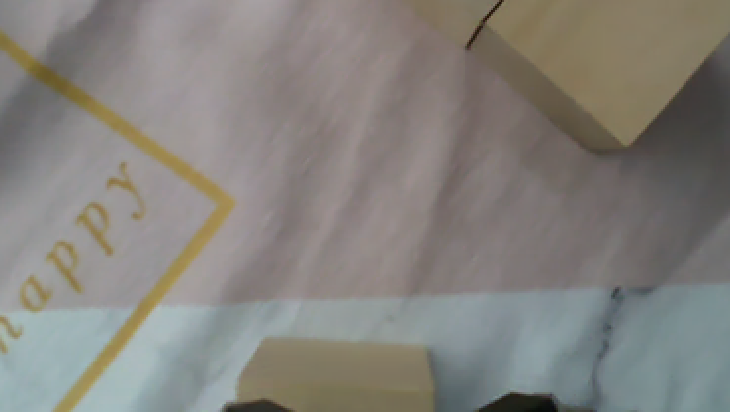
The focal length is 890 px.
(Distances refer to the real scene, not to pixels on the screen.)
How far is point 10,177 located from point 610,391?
0.233 metres

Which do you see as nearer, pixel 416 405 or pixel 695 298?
pixel 416 405

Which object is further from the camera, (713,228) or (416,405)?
(713,228)

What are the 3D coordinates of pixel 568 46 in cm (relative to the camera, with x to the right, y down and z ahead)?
(6.3, -4.9, 27.0)

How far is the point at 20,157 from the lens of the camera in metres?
0.331

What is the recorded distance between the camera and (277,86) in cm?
32.8

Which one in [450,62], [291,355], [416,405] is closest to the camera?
[416,405]

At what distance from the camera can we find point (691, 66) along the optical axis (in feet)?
0.881

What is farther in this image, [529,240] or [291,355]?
[529,240]

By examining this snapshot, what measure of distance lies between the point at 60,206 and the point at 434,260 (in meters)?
0.138

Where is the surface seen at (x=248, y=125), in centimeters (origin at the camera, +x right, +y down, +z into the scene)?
(-4.3, -2.9, 32.9)

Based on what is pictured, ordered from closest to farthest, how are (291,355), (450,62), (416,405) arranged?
(416,405) < (291,355) < (450,62)

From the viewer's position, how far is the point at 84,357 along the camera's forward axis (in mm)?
334

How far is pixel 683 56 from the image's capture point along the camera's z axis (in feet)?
0.881

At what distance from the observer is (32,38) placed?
328mm

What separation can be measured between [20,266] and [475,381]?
0.171m

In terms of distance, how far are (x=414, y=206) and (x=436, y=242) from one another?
1.5cm

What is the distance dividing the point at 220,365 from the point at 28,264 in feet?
0.258

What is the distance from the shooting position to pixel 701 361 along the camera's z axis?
0.332m

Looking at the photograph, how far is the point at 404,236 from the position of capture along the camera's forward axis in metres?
0.330

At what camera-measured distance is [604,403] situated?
333 mm

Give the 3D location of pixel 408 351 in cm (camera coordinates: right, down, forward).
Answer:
(1.6, 5.2, 32.2)

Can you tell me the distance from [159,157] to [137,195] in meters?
0.016
